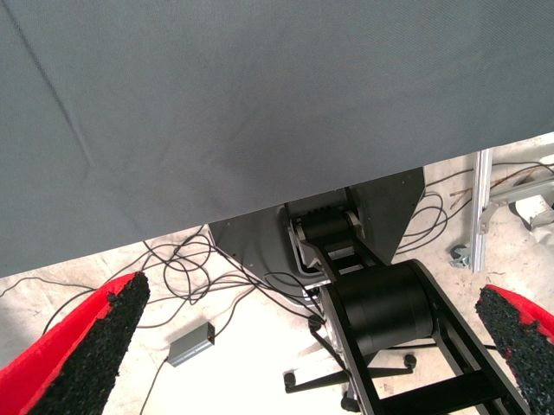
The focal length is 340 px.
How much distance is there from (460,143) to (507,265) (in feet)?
5.085

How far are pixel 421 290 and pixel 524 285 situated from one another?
56.53 inches

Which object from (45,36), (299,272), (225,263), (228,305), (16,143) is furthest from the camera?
(228,305)

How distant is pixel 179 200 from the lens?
9.50 inches

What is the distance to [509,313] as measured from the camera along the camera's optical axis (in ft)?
0.270

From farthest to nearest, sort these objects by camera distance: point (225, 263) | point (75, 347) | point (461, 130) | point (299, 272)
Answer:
point (225, 263) → point (299, 272) → point (461, 130) → point (75, 347)

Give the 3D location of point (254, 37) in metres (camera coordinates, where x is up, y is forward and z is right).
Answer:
(0.105, 0.202, -0.017)

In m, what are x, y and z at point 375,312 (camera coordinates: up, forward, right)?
(-0.154, 0.507, 0.139)

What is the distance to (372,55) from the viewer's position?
217 millimetres

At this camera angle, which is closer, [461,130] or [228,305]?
[461,130]

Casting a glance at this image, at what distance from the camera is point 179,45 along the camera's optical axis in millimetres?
198

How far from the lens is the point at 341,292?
20.84 inches

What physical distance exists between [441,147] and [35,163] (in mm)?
284

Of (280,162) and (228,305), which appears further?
(228,305)

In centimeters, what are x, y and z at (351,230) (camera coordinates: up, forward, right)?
(-5.1, 87.6, 17.7)

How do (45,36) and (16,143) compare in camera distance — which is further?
(16,143)

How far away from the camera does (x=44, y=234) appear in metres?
0.237

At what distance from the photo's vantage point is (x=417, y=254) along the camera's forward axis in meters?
1.410

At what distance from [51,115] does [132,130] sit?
0.153ft

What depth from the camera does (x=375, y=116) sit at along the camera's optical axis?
236mm

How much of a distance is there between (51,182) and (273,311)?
4.305 feet

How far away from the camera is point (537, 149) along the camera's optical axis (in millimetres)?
1266

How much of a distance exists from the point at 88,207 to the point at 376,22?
22.7 centimetres
